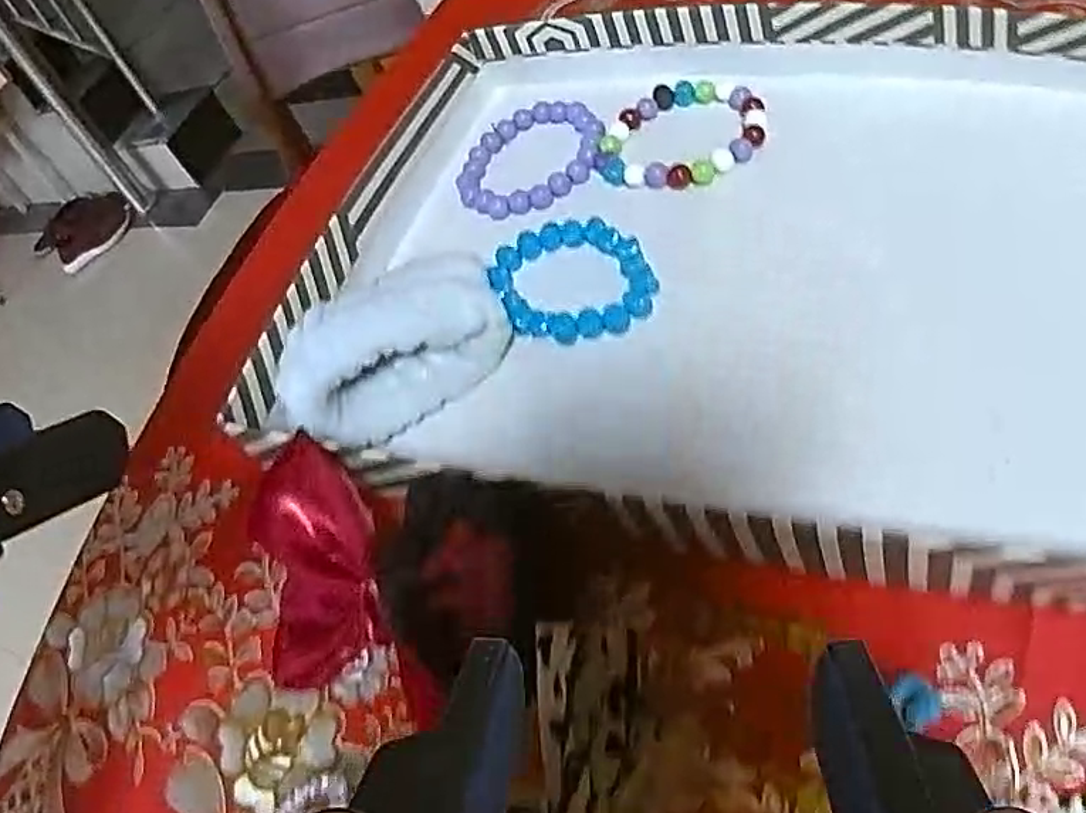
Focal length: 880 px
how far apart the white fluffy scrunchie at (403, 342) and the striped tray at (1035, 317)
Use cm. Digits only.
20.5
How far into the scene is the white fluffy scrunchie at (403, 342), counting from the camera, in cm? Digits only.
27.8
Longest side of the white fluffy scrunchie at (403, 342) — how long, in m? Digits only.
0.079
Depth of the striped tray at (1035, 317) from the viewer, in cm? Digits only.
25.9
